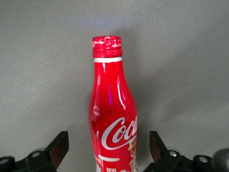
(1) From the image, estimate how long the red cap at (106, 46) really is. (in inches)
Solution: 1.0 inches
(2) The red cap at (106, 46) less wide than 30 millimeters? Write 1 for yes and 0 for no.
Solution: 1
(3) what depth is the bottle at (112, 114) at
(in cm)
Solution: 11.9 centimeters
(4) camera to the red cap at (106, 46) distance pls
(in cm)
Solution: 11.3 centimeters
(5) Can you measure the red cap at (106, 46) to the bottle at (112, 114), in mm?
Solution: 58 millimeters
